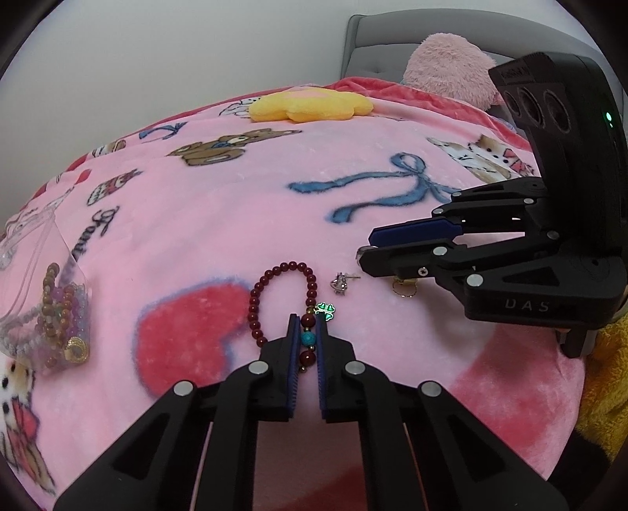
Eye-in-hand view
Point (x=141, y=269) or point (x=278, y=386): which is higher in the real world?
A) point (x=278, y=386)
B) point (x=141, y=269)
A)
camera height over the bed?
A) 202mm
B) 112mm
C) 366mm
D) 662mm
B)
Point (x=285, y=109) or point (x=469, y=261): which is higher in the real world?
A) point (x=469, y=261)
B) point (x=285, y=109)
A)
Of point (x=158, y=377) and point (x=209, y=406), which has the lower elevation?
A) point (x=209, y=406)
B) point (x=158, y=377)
B)
